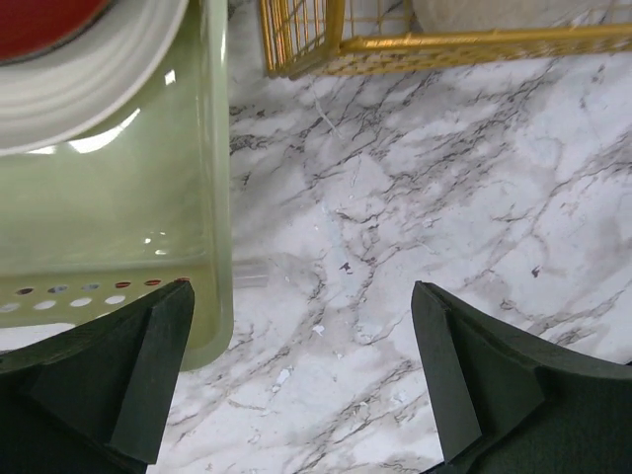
the surface at (409, 403) range from camera ... 30 centimeters.
farther of the surface at (488, 184) and the surface at (533, 409) ... The surface at (488, 184).
shallower of the surface at (447, 175) and the surface at (538, 279) ... The surface at (447, 175).
the surface at (291, 431) depth from viewpoint ... 28 centimeters.
the surface at (508, 248) distance to camera ... 28 centimeters.
